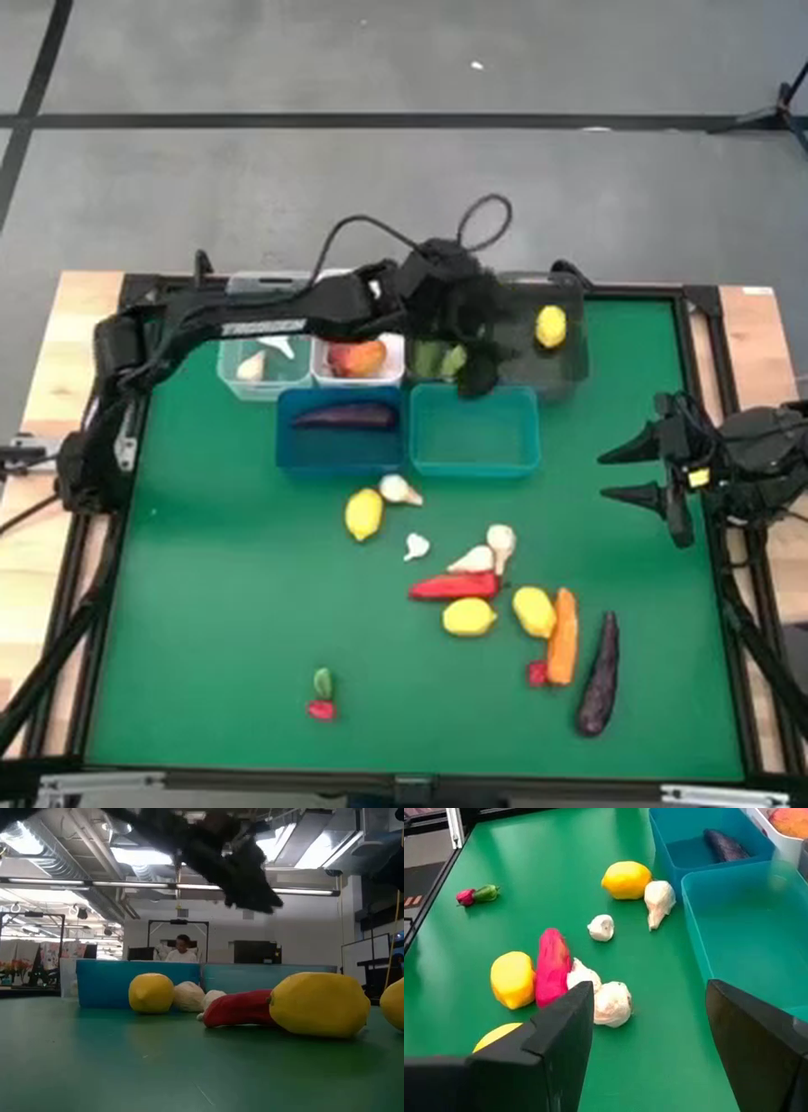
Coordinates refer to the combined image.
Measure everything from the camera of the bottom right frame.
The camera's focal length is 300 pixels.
Looking down the gripper's axis, how far ahead of the tips is the teal basket @ (778, 954), in inches? Reply in plain English.
8.4 inches.
